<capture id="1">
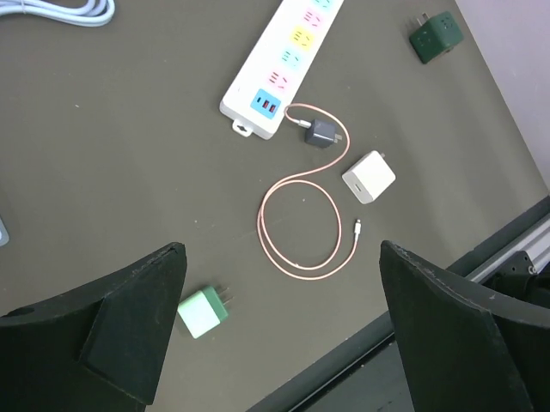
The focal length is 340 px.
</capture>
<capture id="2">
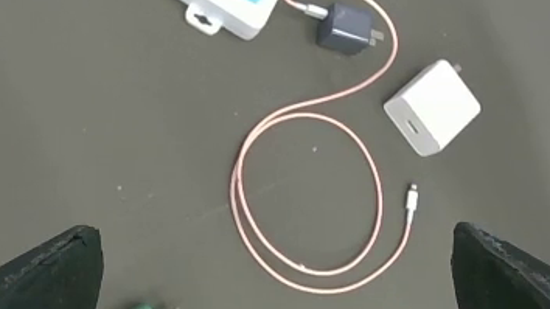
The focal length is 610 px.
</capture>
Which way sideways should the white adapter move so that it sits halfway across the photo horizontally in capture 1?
Left
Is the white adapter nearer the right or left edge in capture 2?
Right
